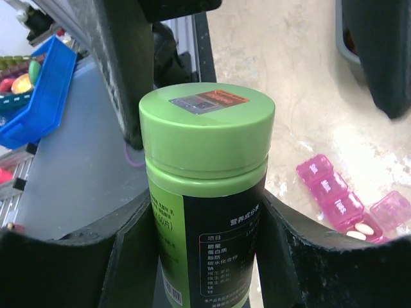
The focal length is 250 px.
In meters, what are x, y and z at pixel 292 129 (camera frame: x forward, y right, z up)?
(0.378, 0.123, 0.042)

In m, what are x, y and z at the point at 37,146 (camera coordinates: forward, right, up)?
(0.715, -0.495, 0.034)

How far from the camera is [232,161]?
0.258 feet

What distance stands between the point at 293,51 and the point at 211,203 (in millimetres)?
440

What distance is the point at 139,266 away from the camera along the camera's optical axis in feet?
0.30

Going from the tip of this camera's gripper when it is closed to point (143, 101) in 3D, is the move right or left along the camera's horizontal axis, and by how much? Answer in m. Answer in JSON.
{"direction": "left", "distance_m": 0.023}

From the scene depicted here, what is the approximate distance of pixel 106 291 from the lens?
6.7 centimetres

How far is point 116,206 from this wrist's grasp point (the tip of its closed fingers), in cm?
36.4

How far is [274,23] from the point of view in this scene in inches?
19.72

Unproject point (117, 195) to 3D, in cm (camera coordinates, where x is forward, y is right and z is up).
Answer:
(47.3, -17.5, -7.1)

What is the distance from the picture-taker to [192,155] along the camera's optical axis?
0.08 m

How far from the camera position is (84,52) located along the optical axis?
85.6cm

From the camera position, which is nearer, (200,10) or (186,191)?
(186,191)

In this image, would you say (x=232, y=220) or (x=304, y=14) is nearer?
(x=232, y=220)

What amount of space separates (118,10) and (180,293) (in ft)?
0.40

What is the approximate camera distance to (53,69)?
74.3 centimetres

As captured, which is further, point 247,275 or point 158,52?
point 158,52

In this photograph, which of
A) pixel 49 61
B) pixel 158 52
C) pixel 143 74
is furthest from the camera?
pixel 49 61

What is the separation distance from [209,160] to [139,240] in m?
0.04

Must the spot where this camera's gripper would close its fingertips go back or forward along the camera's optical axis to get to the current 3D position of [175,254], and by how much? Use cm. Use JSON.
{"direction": "back", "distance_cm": 4.7}

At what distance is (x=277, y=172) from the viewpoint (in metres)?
0.36

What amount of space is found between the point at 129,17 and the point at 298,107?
332 mm

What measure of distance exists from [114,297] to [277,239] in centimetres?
5.7

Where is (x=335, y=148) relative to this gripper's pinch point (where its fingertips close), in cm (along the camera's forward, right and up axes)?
(18.7, 16.9, 3.1)

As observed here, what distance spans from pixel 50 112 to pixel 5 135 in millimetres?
133

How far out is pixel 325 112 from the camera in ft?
1.20

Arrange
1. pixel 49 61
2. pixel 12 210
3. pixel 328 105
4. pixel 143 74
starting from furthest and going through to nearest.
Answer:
pixel 49 61 → pixel 12 210 → pixel 328 105 → pixel 143 74
